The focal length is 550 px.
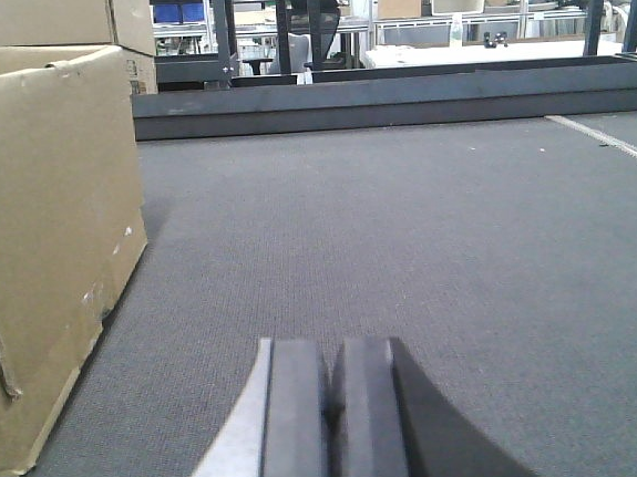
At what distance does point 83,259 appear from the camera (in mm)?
380

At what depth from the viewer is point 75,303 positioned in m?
0.366

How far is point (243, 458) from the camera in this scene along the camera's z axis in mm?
80

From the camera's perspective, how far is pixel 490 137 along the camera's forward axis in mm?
852

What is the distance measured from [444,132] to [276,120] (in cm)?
28.6

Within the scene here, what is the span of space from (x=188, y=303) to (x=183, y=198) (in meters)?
0.260

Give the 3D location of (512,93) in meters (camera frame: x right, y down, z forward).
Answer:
(0.333, -0.250, 0.941)

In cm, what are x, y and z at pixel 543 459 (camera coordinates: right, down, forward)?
(11.6, 11.4, 28.7)

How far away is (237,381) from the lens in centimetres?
35.9

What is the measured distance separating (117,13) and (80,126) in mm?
668

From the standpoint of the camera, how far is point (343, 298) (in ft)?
1.458

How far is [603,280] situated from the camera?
17.59 inches

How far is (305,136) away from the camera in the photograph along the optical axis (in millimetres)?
929

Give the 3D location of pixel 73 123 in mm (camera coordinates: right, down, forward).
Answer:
(-161, -76, 365)

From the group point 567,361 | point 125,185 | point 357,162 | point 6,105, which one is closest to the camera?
point 6,105

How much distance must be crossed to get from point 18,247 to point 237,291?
0.660 ft

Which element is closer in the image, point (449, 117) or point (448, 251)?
point (448, 251)

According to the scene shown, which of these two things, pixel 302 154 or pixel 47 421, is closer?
pixel 47 421

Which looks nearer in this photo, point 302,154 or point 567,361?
point 567,361

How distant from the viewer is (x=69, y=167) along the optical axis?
35.8 cm

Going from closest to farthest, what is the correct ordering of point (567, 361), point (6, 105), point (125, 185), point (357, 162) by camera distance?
1. point (6, 105)
2. point (567, 361)
3. point (125, 185)
4. point (357, 162)

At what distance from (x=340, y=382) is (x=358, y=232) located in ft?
1.530

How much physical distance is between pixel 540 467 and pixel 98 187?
1.117 feet
